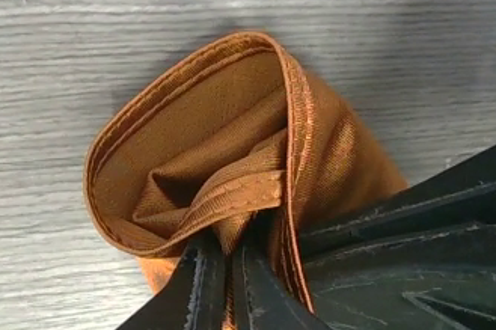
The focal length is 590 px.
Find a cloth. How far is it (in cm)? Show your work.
Pixel: (240, 134)
Opposite edges: (147, 279), (334, 92)
Span in the image = √((334 - 147)² + (279 - 92)²) = 264 px
True span ≈ 7.5 cm
Depth = focal length · true span / span in the image = 590 · 7.5 / 264 = 16.8 cm
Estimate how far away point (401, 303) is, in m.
0.134
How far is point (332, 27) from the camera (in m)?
0.166
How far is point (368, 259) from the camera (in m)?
0.136
